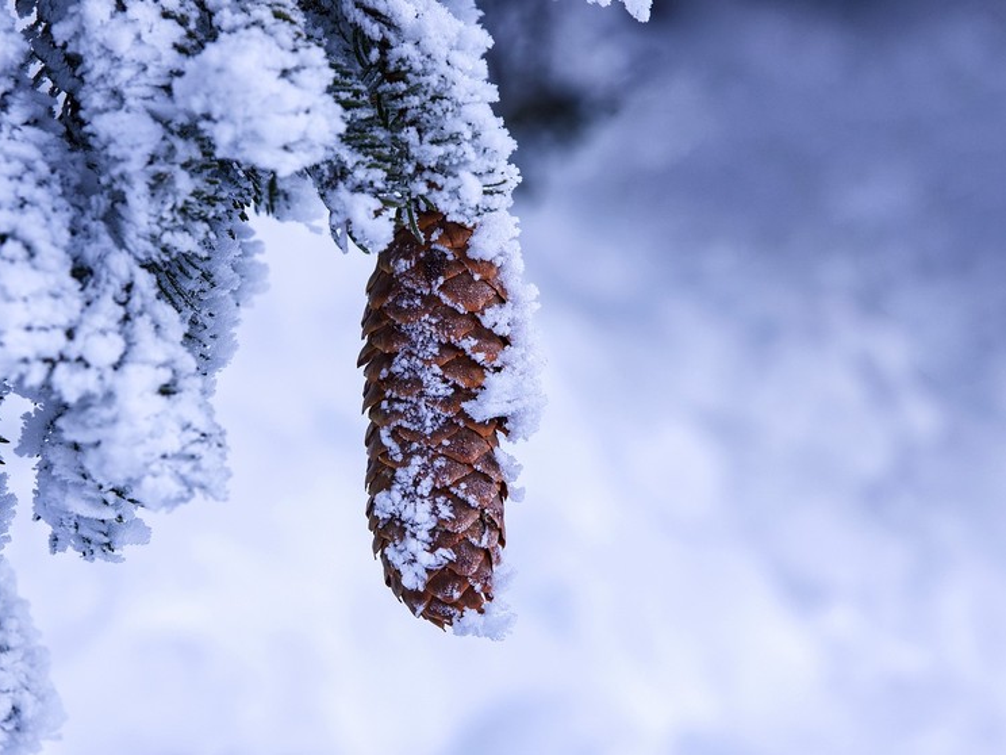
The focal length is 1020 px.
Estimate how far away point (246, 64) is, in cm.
21.8
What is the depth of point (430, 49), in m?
0.269
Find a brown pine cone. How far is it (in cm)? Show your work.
Pixel: (434, 420)
Edges: (426, 217), (442, 627)
Span in the image = √((442 − 426)² + (627 − 217)²) = 410 px
Actual span ≈ 12.0 cm
Depth = focal length × actual span / span in the image = 1020 × 12.0 / 410 = 29.9 cm
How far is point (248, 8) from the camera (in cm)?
23.8
